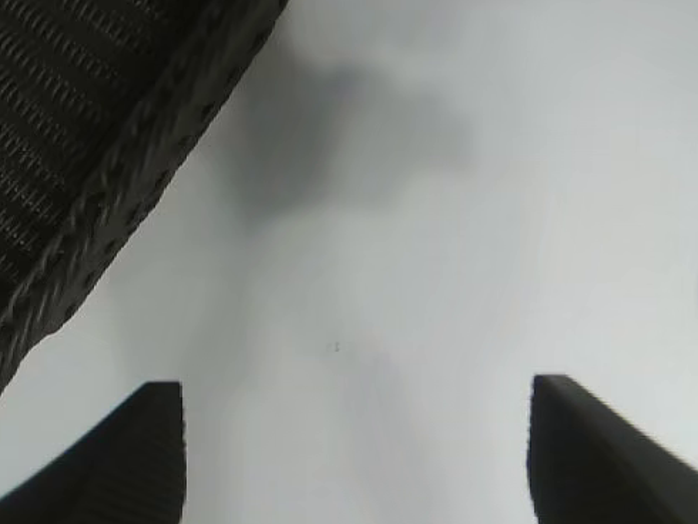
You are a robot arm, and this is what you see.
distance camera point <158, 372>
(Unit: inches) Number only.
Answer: 13.5
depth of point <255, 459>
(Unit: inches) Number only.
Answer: 13.2
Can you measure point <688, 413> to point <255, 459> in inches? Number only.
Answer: 7.2
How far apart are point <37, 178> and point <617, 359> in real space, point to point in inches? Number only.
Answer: 10.7
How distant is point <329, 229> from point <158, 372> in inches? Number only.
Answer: 4.2
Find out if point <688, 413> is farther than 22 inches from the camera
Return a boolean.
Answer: false
